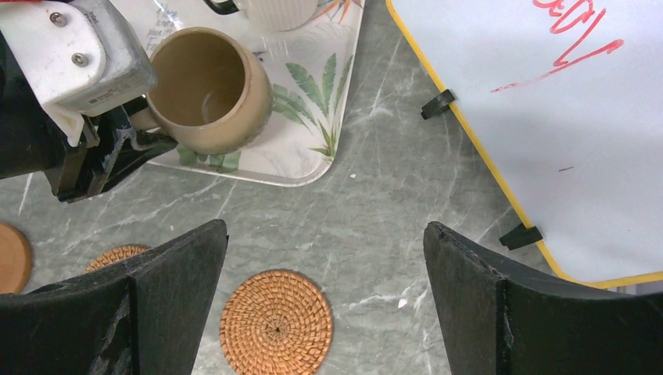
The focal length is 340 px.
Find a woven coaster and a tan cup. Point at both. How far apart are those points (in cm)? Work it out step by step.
Woven coaster: pixel (274, 331), depth ≈ 32.2 cm
Tan cup: pixel (210, 95), depth ≈ 33.8 cm
Difference across the image ≈ 23.9 cm
Depth difference = 33.8 − 32.2 = 1.6 cm
Distance = √(difference across the image² + depth difference²) = √(23.9² + 1.6²) = 24.0 cm
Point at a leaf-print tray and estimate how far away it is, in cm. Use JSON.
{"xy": [305, 55], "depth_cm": 36.5}
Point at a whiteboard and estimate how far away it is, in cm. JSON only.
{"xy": [546, 64], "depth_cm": 26.7}
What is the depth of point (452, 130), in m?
0.355
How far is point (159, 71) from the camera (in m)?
0.275
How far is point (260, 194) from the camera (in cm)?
34.8
